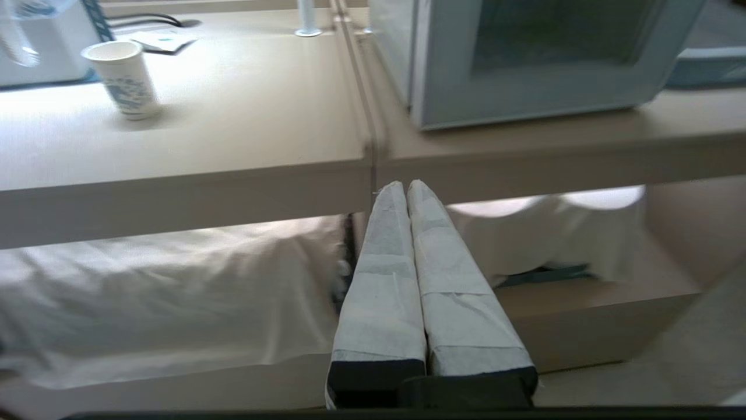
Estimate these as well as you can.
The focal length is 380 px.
Q1. How wide must the gripper open to fit around the cup at pixel (115,57)? Tell me briefly.
A1. Something like 62 mm.

Q2. Tell me which of the cup at pixel (115,57) and the white cloth at pixel (159,305) sits nearer to the lens. Tell me briefly.
A2. Closer: the cup

